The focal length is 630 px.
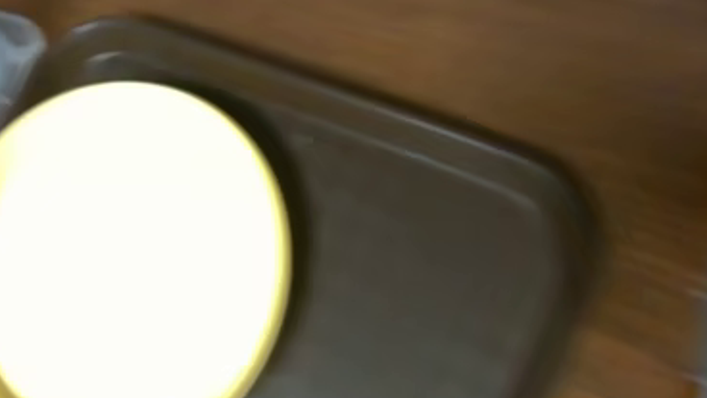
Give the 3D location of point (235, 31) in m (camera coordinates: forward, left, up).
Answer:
(0.325, 0.061, 0.086)

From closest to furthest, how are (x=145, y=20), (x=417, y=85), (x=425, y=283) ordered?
(x=425, y=283) < (x=417, y=85) < (x=145, y=20)

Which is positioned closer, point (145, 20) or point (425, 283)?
point (425, 283)

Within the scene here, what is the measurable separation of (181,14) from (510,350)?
23.6 cm

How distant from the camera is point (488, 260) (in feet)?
0.89

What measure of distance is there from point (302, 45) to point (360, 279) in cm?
12.2

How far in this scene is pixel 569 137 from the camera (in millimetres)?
282

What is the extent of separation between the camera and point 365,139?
29.6 cm

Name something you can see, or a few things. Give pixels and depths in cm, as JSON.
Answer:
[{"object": "yellow plate", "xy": [114, 260], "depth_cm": 29.9}, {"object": "brown tray", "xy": [446, 306], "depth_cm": 27.0}]

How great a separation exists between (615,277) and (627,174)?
4.5 centimetres

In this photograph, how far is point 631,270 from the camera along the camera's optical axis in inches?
10.35

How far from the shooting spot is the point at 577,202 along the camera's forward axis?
0.27 meters

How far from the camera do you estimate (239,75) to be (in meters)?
0.31

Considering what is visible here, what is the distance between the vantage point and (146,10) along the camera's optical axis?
1.108 feet

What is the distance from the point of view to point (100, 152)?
0.31 m

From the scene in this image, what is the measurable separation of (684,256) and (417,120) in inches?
4.90

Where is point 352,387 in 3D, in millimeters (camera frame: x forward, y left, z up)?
(267, 1, -82)
